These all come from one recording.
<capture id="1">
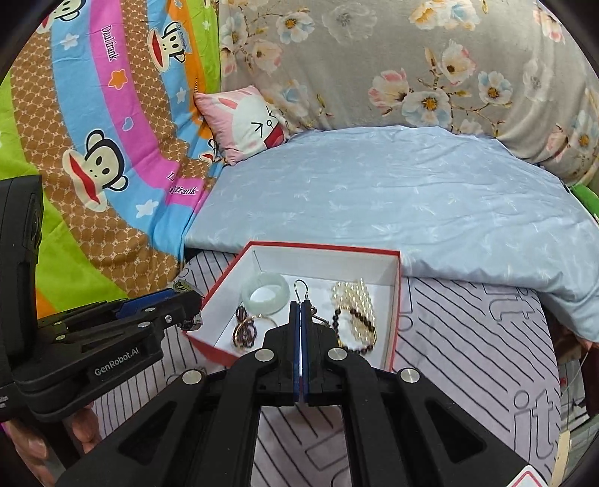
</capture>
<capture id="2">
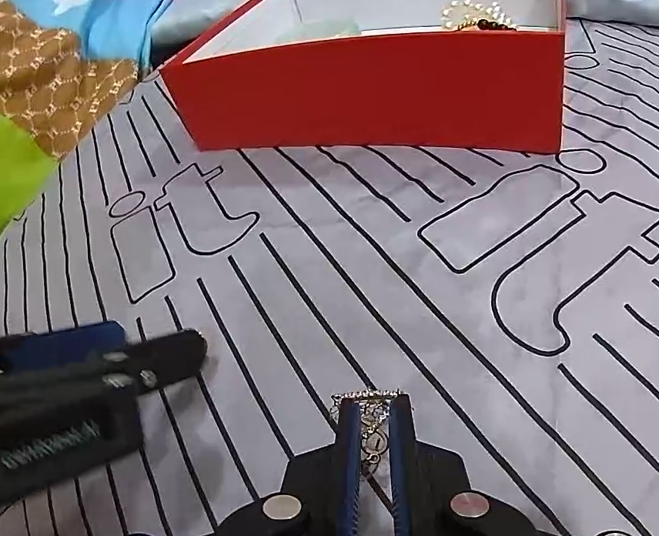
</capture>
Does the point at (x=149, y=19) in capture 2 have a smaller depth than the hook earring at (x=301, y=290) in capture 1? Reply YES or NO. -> NO
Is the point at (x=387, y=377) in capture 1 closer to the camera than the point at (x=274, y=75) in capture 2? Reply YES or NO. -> YES
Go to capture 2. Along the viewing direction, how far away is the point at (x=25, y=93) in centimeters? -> 43.6
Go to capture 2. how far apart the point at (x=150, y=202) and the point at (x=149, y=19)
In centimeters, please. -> 34.8
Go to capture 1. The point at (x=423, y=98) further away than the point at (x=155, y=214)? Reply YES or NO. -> YES
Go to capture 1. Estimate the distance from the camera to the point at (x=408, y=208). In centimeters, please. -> 41.1
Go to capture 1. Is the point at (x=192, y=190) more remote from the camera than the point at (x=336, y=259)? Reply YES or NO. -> YES
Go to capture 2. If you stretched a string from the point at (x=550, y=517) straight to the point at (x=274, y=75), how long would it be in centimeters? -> 23.6
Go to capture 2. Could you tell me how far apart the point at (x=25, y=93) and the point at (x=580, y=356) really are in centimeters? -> 57.2
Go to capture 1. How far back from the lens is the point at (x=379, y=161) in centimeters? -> 63.6
